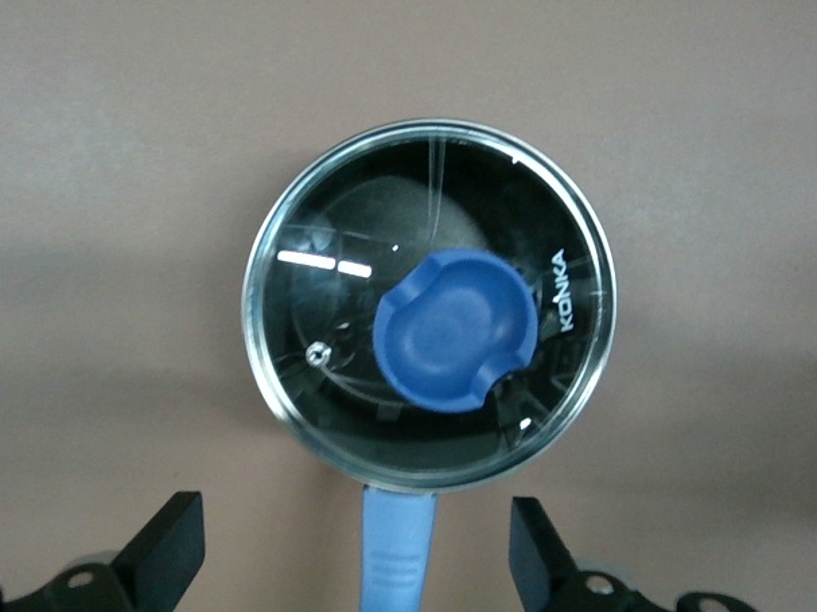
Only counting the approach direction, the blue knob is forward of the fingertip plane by 3 cm.
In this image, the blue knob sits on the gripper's right.
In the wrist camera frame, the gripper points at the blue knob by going up.
